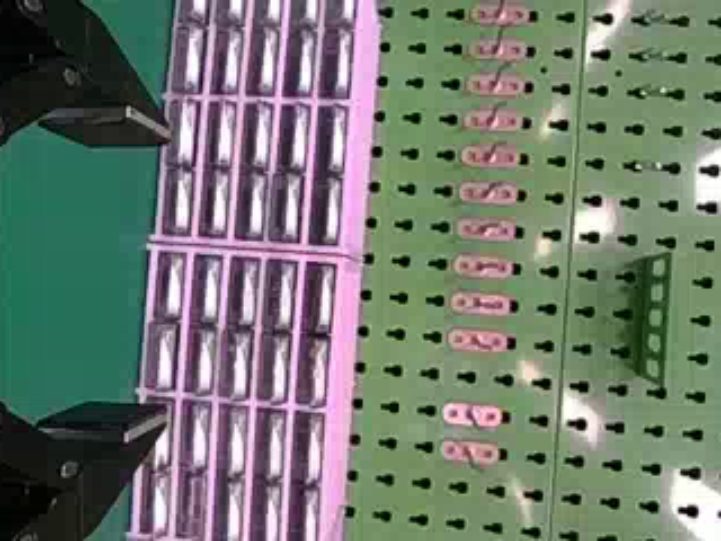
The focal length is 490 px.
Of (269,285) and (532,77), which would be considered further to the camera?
(532,77)

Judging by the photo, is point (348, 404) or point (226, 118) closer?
point (226, 118)

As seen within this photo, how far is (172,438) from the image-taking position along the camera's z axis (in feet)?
1.747

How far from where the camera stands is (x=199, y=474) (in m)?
0.531

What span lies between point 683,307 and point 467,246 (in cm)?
28.8

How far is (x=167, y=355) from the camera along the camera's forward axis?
53.3 centimetres

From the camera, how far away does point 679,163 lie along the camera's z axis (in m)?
0.619

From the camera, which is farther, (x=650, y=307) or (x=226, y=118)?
(x=650, y=307)

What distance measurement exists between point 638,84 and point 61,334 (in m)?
0.727

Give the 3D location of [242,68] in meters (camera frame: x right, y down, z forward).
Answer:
(-0.130, -0.223, 0.544)

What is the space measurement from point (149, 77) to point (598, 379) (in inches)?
25.52

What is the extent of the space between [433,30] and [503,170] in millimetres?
219

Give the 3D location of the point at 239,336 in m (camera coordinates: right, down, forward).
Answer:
(-0.127, 0.071, 0.522)

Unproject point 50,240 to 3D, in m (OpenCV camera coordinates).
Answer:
(-0.254, -0.025, 0.409)

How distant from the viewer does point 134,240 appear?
1.722 feet

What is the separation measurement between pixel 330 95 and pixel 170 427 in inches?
15.63

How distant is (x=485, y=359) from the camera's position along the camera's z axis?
2.111ft

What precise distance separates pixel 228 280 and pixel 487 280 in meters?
0.333

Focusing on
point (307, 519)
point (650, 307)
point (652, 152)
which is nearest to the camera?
point (307, 519)

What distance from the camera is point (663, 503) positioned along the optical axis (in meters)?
0.604

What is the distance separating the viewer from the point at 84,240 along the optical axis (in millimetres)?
449

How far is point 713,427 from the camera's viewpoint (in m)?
0.599

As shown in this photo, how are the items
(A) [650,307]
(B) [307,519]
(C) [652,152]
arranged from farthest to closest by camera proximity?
1. (C) [652,152]
2. (A) [650,307]
3. (B) [307,519]
